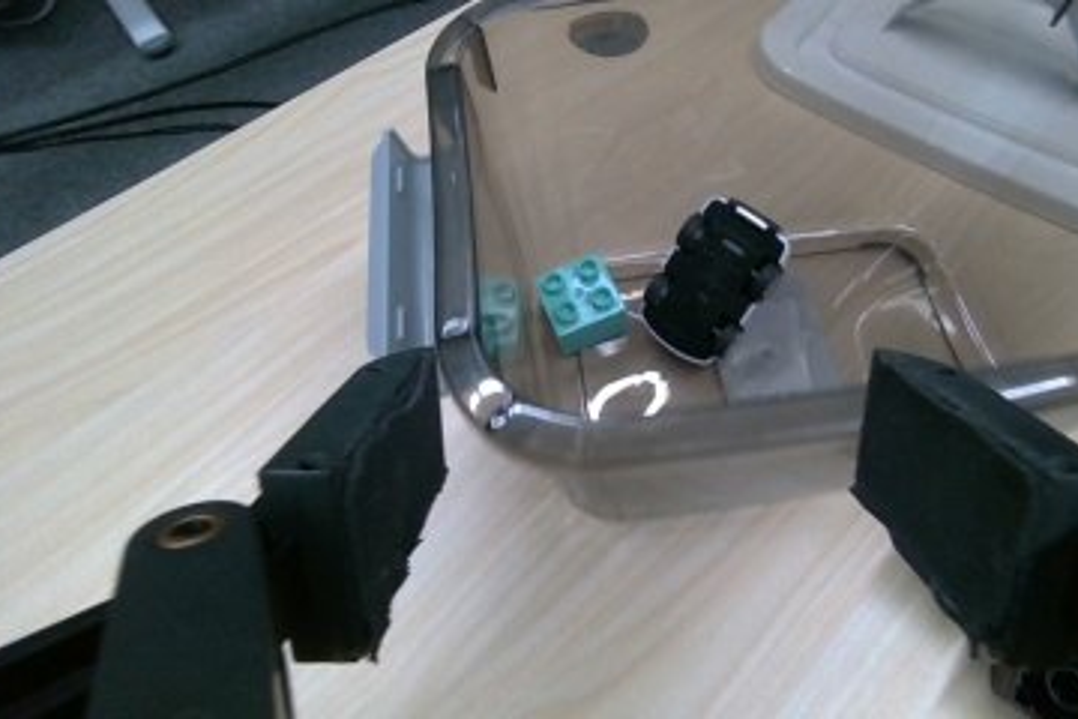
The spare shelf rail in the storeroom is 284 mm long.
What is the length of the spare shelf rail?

The spare shelf rail is 284 mm long.

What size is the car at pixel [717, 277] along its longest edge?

66 millimeters.

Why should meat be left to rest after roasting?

Resting lets the juices settle back through the meat, so less runs out when it is carved.

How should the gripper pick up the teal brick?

Lower the jaws into the bin from above and grip the brick by two opposite sides, keeping clear of the bin wall.

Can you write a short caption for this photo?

A robot gripper reaches towards a clear plastic bin holding a couple of small toys on a wooden table.

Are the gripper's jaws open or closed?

The gripper's jaws are open, with a wide gap between them.

